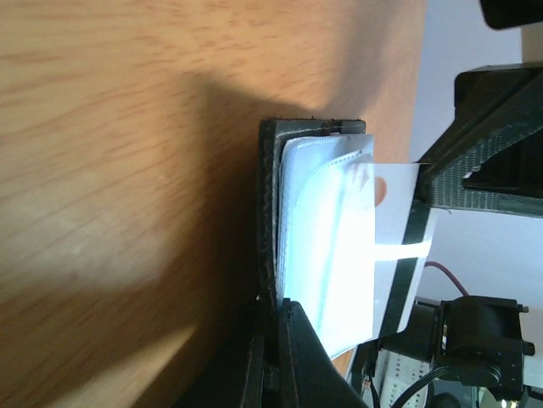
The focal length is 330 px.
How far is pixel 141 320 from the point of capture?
6.3 centimetres

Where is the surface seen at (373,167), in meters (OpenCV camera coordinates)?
(0.037, -0.012, 0.116)

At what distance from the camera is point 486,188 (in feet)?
0.460

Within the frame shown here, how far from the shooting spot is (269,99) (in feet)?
0.310

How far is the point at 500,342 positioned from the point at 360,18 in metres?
0.332

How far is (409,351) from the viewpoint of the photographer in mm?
374

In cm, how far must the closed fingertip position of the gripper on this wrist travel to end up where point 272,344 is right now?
1.5

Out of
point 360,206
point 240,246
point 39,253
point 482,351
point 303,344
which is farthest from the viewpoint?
point 482,351

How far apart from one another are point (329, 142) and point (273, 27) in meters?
0.035

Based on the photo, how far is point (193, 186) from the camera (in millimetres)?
71

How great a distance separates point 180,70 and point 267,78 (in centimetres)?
3.5

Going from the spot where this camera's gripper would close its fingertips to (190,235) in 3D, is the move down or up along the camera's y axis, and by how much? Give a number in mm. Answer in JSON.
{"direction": "up", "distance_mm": 26}

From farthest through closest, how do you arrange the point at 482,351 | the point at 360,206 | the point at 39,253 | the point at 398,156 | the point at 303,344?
1. the point at 398,156
2. the point at 482,351
3. the point at 360,206
4. the point at 303,344
5. the point at 39,253

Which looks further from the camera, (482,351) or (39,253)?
(482,351)

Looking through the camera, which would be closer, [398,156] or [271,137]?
[271,137]

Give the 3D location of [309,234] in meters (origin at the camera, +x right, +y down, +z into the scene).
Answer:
(0.011, 0.009, 0.095)

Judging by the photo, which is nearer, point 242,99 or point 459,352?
point 242,99

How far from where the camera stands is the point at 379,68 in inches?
8.98

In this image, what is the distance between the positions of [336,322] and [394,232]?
0.045 m

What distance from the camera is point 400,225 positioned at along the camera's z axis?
13.8 centimetres

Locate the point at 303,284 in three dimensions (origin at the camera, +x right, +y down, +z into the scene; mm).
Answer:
(10, 24, 97)

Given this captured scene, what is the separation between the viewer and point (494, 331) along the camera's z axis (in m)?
0.334

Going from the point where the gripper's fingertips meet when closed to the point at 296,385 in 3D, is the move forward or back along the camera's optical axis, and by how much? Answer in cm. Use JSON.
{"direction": "back", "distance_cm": 4.0}

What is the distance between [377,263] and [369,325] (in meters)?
0.029

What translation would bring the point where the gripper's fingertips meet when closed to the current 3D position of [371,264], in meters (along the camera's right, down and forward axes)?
(0.039, -0.009, 0.034)

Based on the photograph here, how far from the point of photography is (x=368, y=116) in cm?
22.2

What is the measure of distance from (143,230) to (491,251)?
715mm
